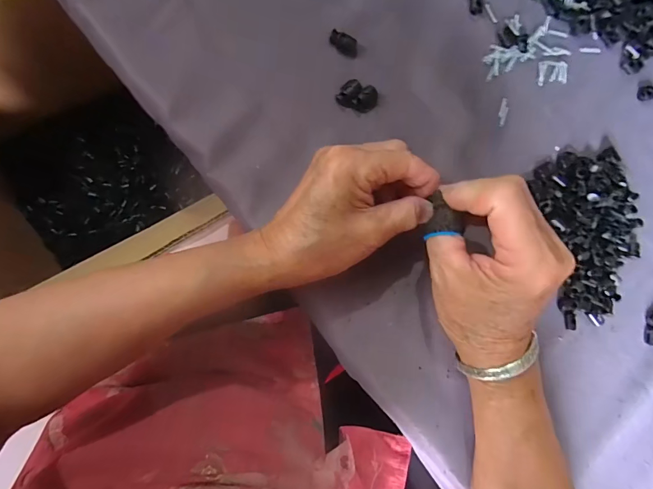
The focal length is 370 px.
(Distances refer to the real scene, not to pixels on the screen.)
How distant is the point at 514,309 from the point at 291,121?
0.199 meters

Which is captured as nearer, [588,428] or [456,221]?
[456,221]

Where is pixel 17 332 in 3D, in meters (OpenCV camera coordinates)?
(-0.174, 0.050, 0.207)

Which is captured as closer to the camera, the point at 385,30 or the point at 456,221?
the point at 456,221

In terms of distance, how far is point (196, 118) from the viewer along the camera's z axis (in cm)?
26.8

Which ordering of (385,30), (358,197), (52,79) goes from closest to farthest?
1. (358,197)
2. (385,30)
3. (52,79)

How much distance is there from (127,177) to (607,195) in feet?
2.393

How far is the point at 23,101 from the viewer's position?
0.616 meters

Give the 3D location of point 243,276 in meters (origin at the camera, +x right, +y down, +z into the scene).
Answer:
(-0.051, 0.020, 0.224)

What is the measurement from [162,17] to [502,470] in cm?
39.3

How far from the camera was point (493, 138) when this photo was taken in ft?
0.991

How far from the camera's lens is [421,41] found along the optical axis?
0.296m

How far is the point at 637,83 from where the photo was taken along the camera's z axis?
1.062ft

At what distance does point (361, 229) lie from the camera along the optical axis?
0.222 m

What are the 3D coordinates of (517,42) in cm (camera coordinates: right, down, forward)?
(15.9, -16.8, 30.6)

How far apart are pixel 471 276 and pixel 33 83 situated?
29.33 inches

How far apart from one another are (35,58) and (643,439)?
90.3 cm

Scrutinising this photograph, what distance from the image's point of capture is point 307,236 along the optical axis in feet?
0.710

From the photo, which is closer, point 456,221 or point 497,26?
point 456,221

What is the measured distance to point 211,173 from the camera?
272 mm

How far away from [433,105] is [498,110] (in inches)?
2.18

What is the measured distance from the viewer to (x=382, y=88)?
11.39 inches

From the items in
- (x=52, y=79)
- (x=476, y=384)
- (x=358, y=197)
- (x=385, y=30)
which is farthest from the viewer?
(x=52, y=79)
